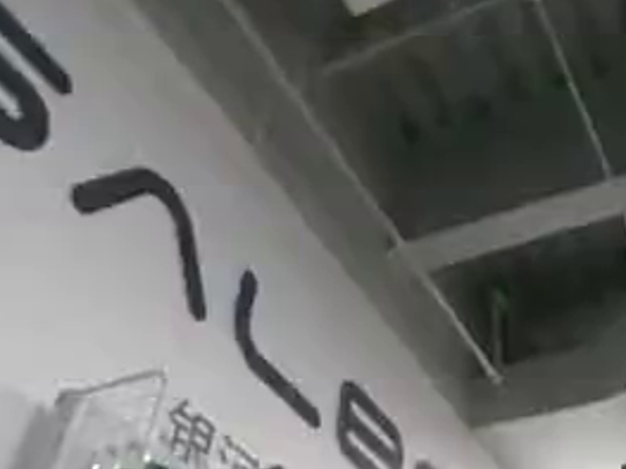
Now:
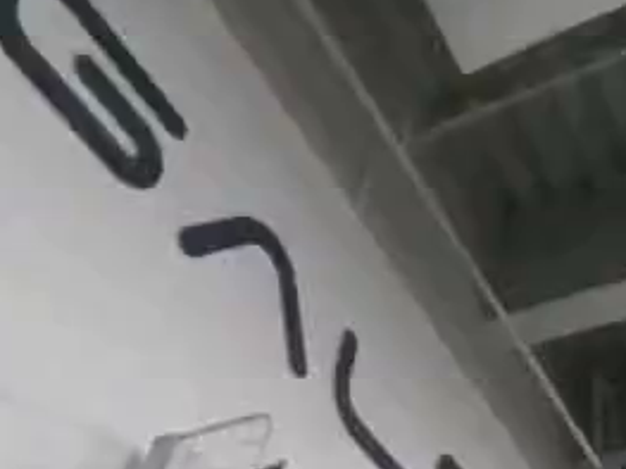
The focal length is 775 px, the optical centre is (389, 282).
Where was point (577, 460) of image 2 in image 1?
[476, 377]
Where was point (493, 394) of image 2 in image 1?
[389, 312]
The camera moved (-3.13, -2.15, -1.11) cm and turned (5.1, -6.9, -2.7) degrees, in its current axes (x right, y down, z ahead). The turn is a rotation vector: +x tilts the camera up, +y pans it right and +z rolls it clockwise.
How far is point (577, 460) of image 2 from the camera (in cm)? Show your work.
Same point in image 1: (476, 377)
Lens distortion: small
Without the rotation = (476, 377) rotated by (-5.1, 6.9, 2.7) degrees = (568, 457)
Shift in x = 568 − 577 = -9 px, too small to triangulate
Depth by eye ≈ 206.1 cm
